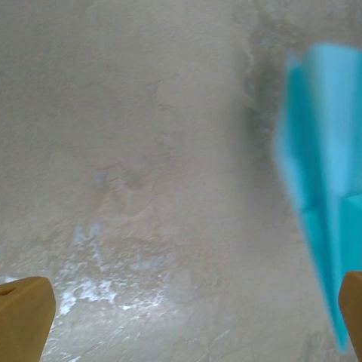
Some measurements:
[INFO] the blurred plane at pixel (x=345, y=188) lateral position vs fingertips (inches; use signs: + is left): -4
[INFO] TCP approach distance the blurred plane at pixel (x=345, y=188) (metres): 0.09
